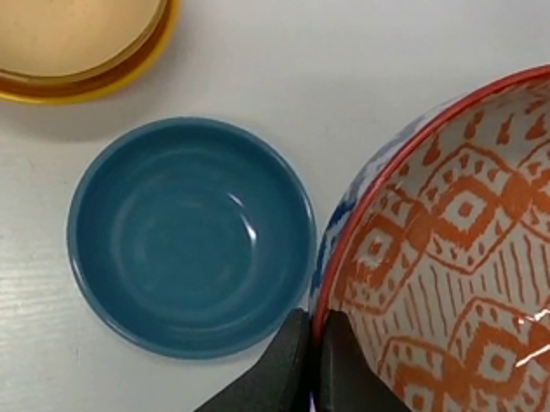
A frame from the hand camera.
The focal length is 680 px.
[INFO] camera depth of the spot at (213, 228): 364mm
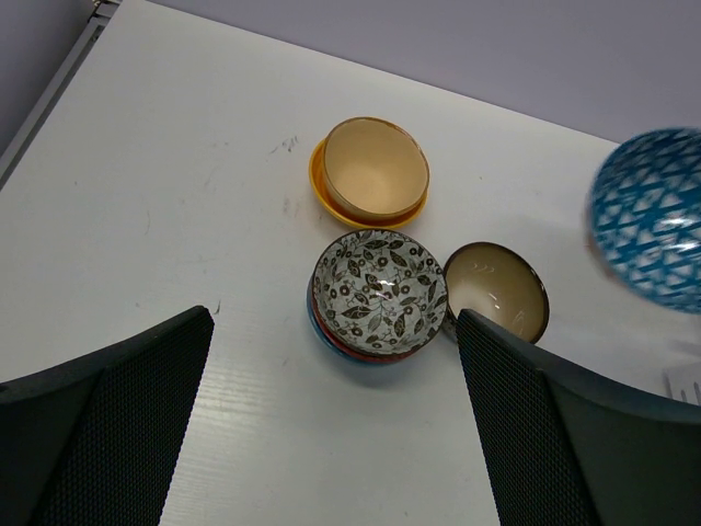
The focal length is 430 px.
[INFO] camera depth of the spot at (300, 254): 438mm
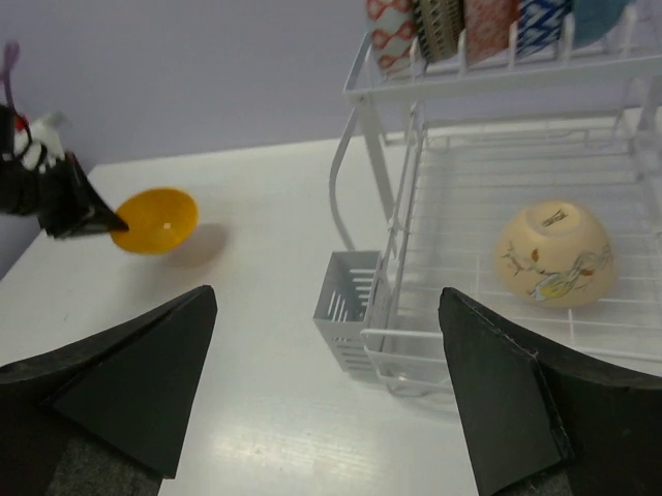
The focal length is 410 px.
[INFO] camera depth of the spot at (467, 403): 117mm
